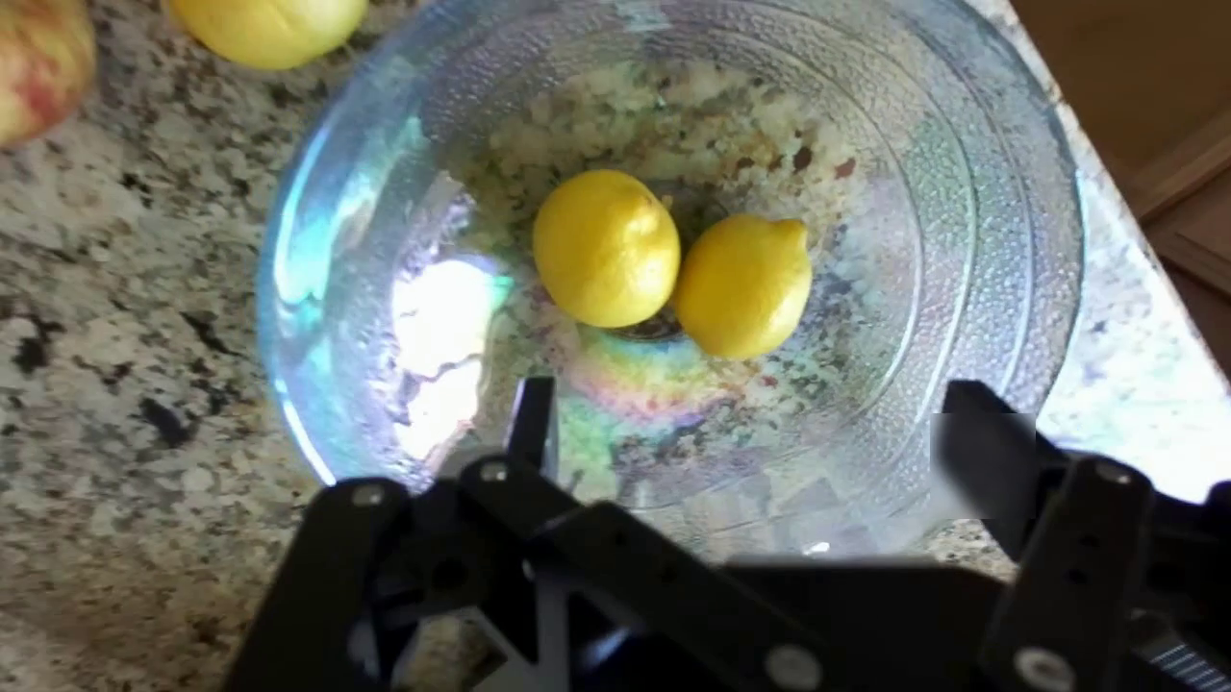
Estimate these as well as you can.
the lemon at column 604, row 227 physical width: 59 mm.
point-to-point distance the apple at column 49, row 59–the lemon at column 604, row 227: 193 mm.
